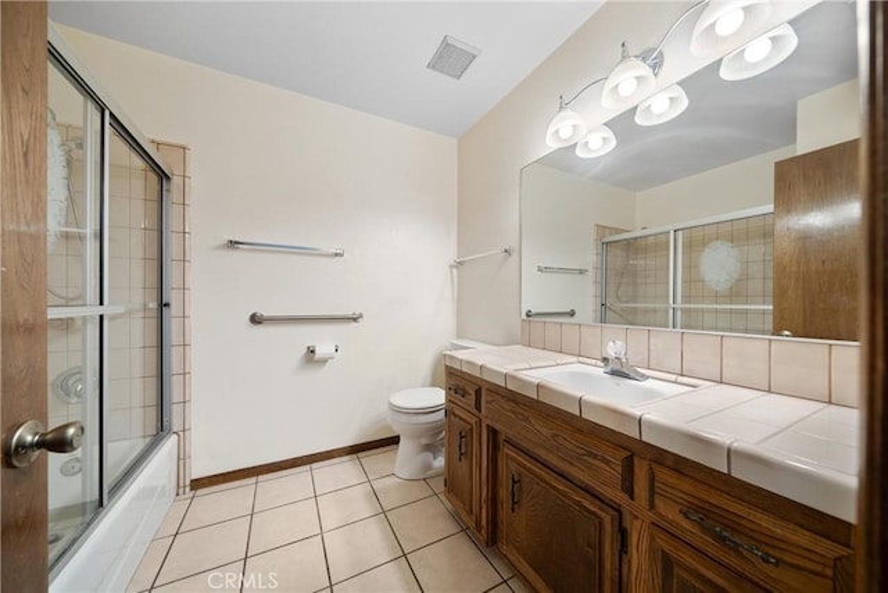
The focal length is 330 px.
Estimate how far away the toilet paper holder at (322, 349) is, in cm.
197.0
